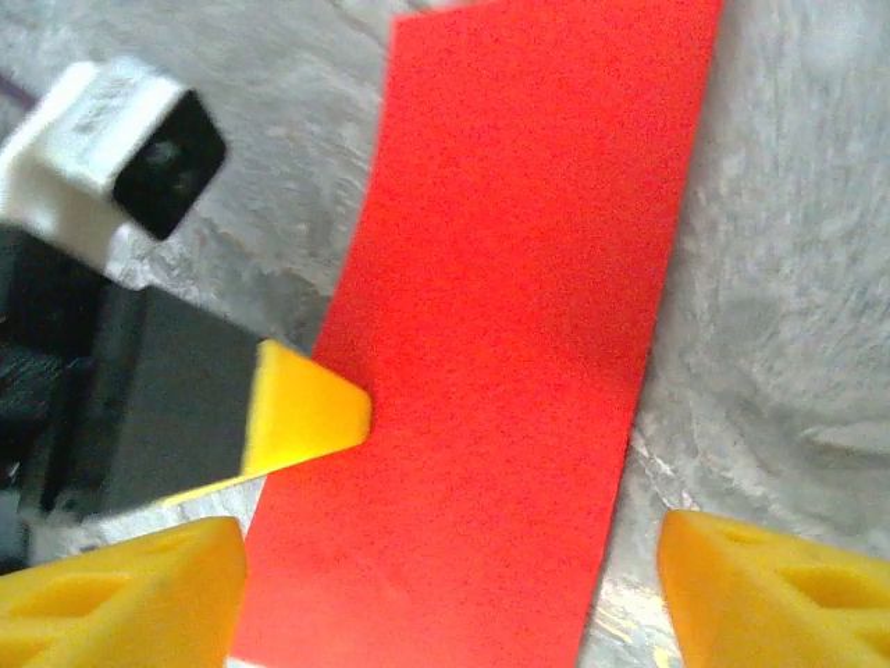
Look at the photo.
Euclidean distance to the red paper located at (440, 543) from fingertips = 0.061 meters
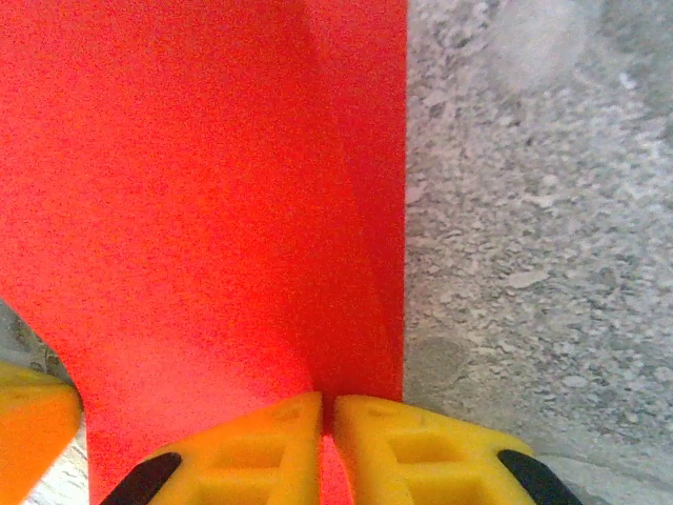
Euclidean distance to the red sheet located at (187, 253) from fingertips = 0.049 meters
